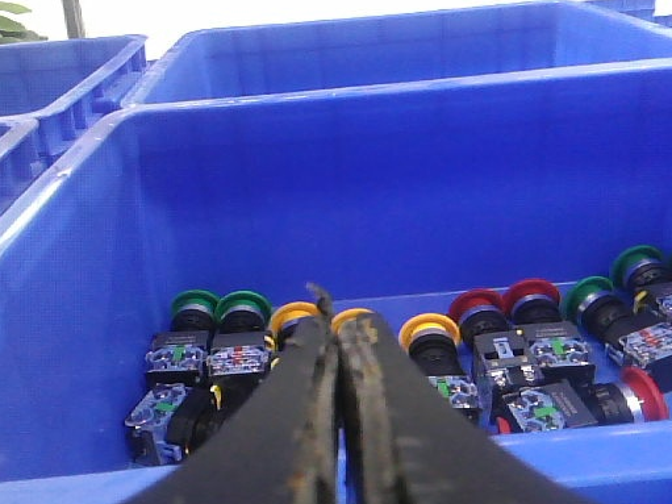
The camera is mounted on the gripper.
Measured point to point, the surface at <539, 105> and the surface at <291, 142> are one hundred sixty-four millimetres apart.
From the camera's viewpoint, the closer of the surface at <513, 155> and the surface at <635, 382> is the surface at <635, 382>.
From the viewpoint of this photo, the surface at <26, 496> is one hundred forty-two millimetres away.
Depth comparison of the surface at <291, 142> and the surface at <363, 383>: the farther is the surface at <291, 142>.
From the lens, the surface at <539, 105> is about four hundred nineteen millimetres away.
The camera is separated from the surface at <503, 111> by four hundred eighteen millimetres.
